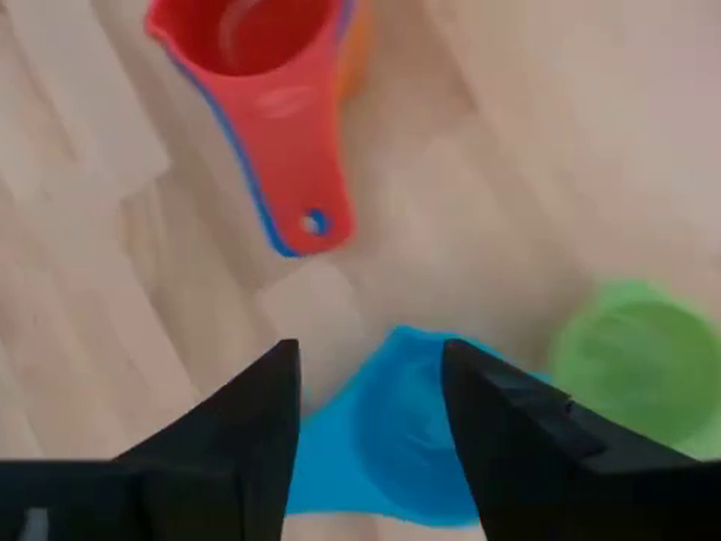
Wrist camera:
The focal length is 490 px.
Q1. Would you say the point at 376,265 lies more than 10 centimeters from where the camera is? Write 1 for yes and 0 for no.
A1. 1

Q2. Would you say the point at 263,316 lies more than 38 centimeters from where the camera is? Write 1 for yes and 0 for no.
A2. 0

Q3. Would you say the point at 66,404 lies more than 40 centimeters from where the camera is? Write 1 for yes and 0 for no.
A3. 0

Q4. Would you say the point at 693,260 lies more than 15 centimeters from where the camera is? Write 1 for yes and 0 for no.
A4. 1

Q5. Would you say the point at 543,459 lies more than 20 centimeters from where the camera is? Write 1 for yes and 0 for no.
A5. 0

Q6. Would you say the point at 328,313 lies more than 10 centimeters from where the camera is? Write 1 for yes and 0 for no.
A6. 1

